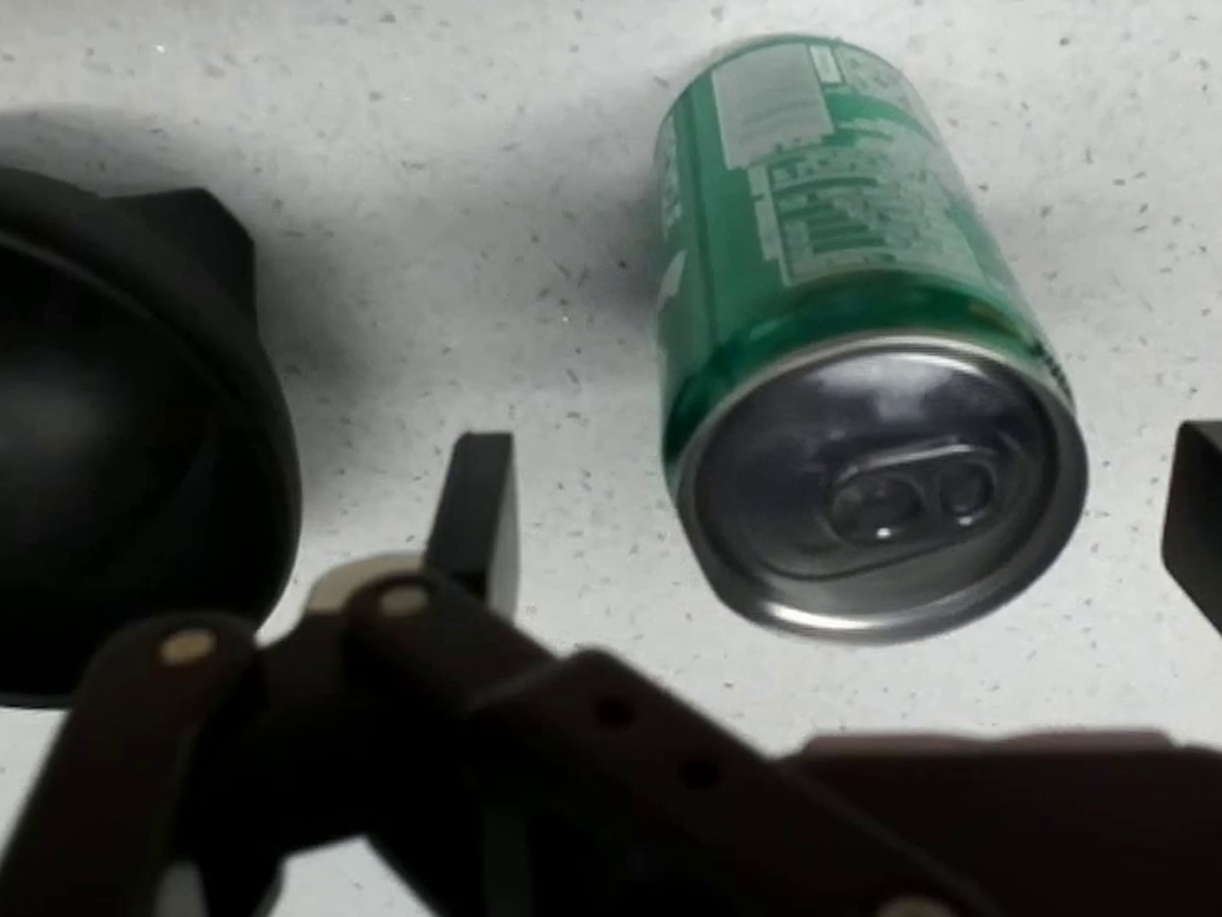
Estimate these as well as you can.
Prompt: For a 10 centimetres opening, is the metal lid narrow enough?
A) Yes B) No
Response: A) Yes

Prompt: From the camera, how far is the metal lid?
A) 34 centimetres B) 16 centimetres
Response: B) 16 centimetres

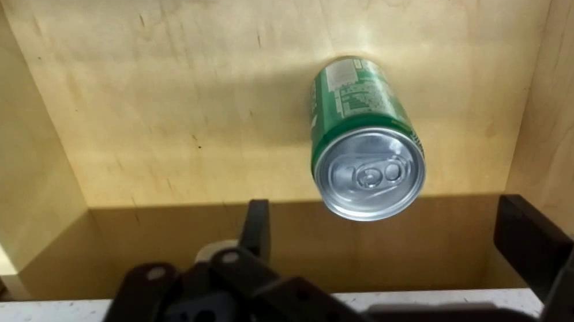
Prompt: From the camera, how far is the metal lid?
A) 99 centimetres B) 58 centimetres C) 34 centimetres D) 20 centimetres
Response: D) 20 centimetres

